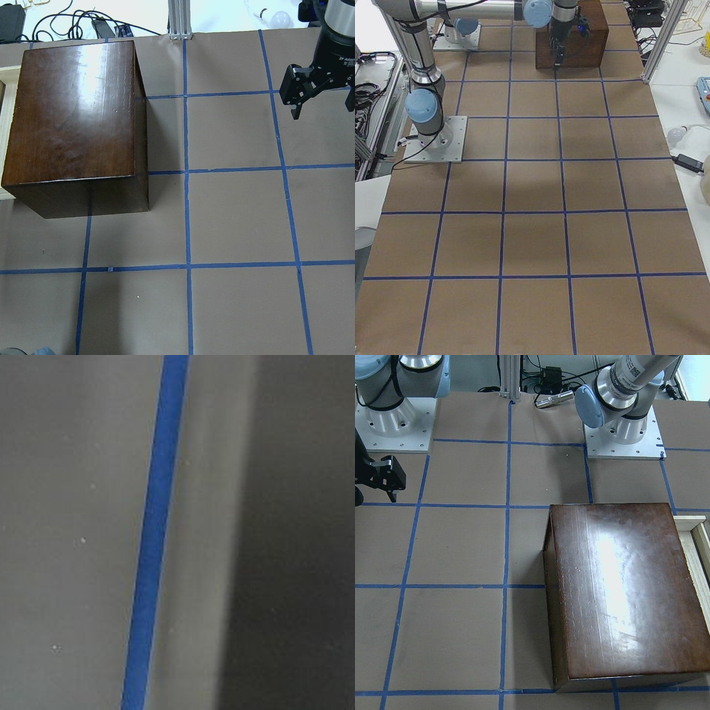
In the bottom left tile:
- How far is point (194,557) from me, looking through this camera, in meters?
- Roughly 0.281 meters from the viewpoint.
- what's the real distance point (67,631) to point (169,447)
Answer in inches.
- It's about 3.3 inches.
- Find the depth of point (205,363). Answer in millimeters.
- About 269 millimeters.
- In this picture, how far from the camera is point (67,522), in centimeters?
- Depth: 25.5 centimeters.
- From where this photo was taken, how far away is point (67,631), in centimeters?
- 26.2 centimeters, roughly.
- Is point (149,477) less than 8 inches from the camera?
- No
